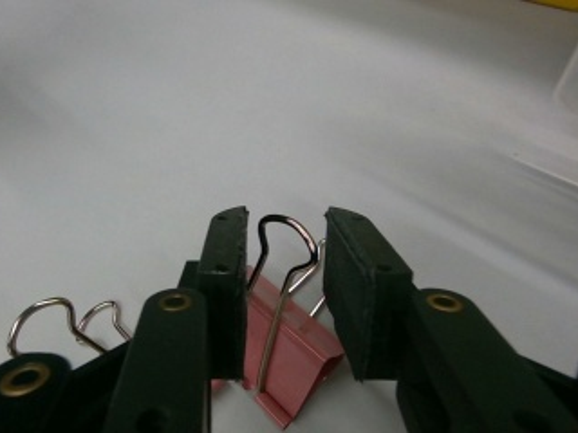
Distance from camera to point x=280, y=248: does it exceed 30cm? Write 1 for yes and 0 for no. 0
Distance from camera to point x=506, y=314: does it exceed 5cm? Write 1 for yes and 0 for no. 1
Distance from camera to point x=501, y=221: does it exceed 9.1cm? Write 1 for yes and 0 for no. 1
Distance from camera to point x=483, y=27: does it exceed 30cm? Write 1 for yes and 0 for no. 0
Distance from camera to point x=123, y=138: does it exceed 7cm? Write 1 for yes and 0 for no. 1
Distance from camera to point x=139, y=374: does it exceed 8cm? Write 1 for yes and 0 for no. 0
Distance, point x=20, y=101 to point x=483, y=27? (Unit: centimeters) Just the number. 23.9
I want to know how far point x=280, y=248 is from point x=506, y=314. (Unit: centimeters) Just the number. 7.0
